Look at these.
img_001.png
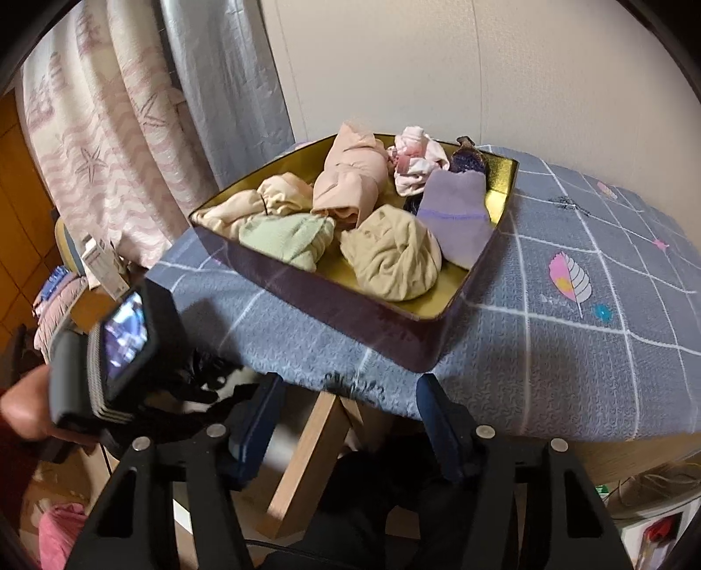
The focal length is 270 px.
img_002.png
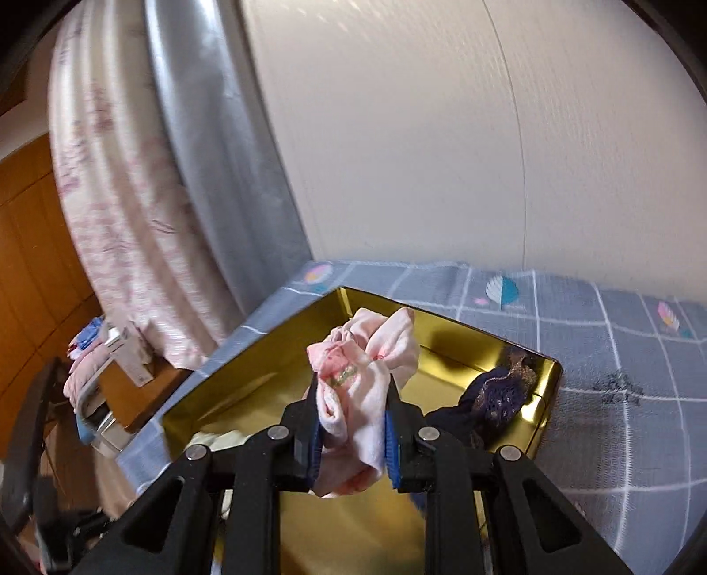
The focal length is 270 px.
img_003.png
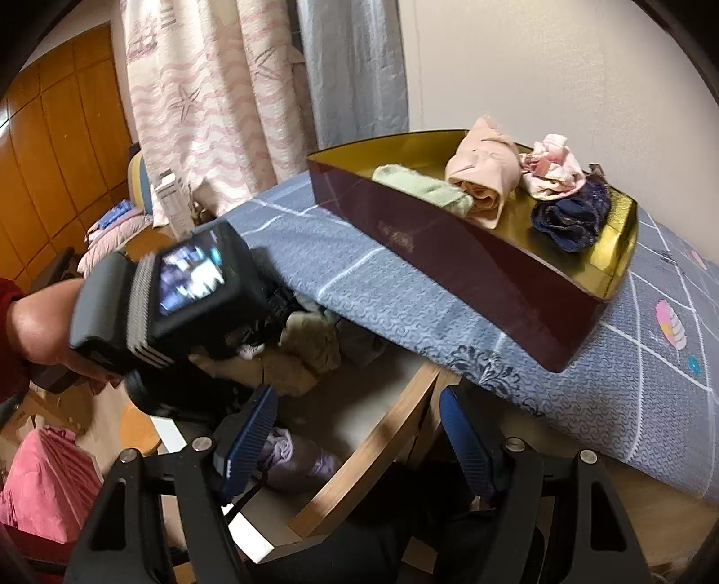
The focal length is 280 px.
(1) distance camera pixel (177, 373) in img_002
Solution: 69.7 cm
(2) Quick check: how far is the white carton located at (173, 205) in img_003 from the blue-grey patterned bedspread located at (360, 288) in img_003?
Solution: 74.6 cm
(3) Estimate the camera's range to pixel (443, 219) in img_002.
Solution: 42.2 cm
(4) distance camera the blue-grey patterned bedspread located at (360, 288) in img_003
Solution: 16.9 cm
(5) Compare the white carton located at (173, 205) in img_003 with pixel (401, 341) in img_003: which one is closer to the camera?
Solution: pixel (401, 341) in img_003
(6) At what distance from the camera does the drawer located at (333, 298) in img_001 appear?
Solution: 15.2 cm
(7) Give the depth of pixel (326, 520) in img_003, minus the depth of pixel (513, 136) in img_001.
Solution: -23.8 cm
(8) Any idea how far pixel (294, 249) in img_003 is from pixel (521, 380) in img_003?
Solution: 17.6 cm
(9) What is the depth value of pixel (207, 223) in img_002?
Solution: 52.8 cm
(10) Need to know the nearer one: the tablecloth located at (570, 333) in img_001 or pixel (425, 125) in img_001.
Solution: the tablecloth located at (570, 333) in img_001
